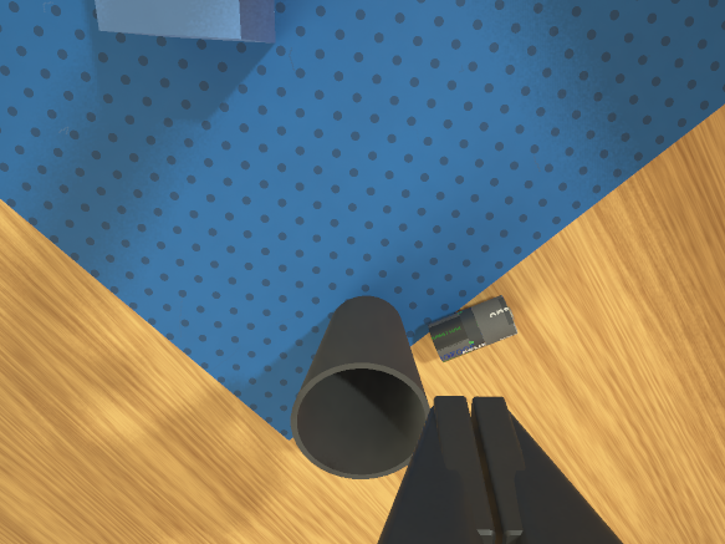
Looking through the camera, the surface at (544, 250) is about 331 mm away.
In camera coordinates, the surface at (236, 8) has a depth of 217 mm.
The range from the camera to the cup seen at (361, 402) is 320 mm.
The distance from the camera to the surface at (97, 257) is 340 mm.
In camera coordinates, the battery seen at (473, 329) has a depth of 323 mm.
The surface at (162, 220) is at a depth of 331 mm.
